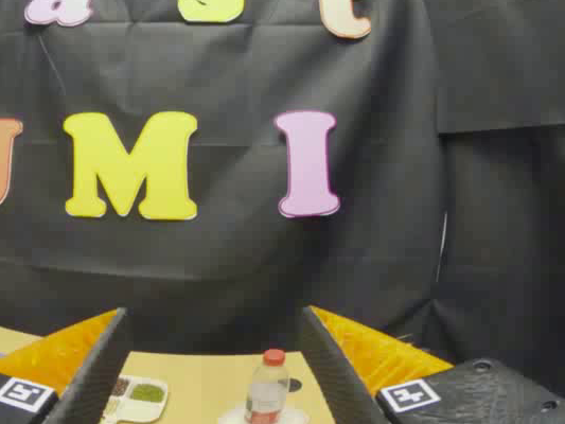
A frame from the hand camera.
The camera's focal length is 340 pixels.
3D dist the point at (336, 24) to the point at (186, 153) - 64.1 centimeters
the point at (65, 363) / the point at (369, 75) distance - 99.8 centimeters
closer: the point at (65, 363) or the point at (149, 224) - The point at (65, 363)
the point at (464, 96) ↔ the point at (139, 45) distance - 92.6 centimeters
